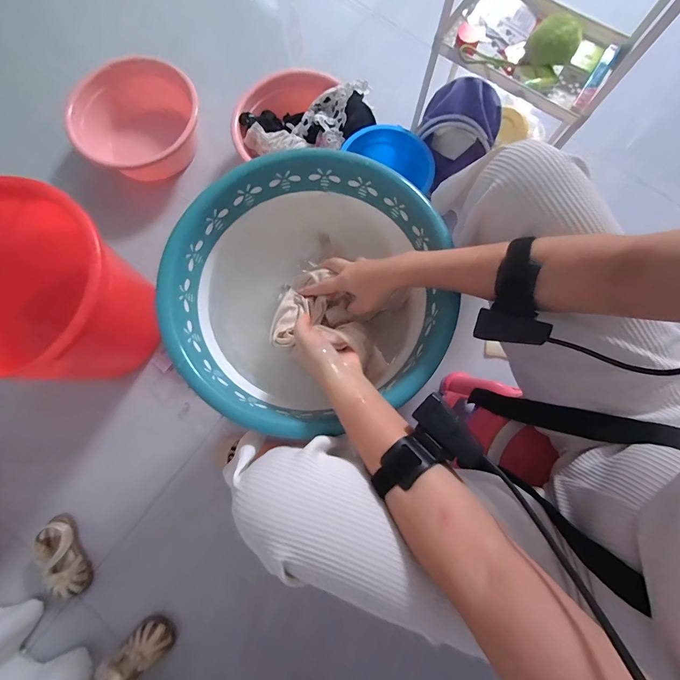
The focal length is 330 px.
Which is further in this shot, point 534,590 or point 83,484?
point 83,484

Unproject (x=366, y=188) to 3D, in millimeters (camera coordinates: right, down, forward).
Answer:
(37, -213, 469)

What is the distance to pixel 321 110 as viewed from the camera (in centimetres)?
80.8

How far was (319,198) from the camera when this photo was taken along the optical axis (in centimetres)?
49.9

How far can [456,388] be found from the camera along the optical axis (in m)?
0.700

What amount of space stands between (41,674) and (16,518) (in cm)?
32.4

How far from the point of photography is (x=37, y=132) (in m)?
1.337

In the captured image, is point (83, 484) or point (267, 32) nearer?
point (83, 484)

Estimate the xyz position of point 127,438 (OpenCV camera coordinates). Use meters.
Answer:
(-0.689, 0.321, 1.084)

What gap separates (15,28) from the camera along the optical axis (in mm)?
1191

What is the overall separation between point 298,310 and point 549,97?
0.576m

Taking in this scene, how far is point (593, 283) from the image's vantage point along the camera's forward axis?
0.969 ft

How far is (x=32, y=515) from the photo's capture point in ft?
2.604

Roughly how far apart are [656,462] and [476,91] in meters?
0.762

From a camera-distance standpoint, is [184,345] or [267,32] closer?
[184,345]

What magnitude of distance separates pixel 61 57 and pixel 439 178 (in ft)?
5.122

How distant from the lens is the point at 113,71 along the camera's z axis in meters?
0.758

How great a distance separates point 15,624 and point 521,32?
4.788ft

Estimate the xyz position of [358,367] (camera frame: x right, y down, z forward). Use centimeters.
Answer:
(2.1, 3.1, 37.3)

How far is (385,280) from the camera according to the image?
394 millimetres

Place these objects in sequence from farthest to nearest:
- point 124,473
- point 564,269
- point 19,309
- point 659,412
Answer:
point 124,473 → point 19,309 → point 659,412 → point 564,269

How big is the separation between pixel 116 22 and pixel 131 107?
927mm

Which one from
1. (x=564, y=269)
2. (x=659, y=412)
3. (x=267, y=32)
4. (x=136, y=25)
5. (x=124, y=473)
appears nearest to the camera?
(x=564, y=269)
